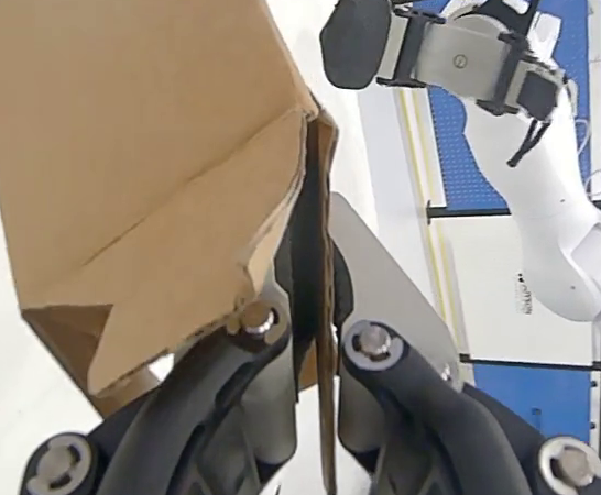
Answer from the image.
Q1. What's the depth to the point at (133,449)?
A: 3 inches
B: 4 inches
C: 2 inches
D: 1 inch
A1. A

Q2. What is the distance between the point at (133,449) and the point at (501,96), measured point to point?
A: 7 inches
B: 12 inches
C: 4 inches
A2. B

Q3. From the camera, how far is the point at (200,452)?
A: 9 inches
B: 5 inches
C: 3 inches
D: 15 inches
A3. C

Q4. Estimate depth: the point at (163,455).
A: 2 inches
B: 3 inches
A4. B

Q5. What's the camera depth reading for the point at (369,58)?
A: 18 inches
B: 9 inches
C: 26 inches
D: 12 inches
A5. D

